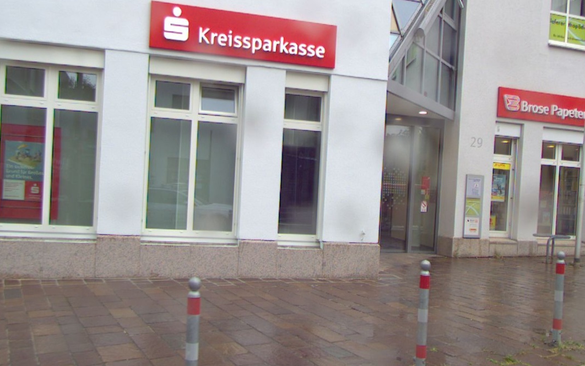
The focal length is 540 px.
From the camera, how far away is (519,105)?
42.6 ft

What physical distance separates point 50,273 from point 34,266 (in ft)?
0.78

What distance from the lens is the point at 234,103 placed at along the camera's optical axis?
856cm

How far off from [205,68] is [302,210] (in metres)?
2.66

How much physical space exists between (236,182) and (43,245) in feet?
9.66

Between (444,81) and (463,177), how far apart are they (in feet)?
7.11

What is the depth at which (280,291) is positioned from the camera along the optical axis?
8.48 m

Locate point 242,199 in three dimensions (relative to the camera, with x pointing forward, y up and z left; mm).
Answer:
(8387, -256, 774)

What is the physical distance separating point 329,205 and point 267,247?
1.21 m

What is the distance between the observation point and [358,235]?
29.4ft

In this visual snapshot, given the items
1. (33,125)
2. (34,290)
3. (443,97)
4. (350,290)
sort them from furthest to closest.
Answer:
(443,97) > (350,290) > (33,125) > (34,290)

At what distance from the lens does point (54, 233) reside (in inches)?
301

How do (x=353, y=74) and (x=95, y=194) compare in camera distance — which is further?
(x=353, y=74)

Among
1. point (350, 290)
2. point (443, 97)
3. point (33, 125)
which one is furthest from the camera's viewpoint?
point (443, 97)

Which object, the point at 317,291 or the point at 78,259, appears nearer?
the point at 78,259

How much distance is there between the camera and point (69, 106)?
8.07 meters

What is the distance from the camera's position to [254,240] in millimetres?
8406

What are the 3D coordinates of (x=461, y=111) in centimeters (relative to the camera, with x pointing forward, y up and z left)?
(1247, 154, -381)

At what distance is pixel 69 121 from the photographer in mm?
8173

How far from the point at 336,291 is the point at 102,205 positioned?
153 inches

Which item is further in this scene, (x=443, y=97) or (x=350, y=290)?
(x=443, y=97)

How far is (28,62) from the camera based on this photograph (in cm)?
789

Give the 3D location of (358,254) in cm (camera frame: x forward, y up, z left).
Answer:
(894, -113, -109)
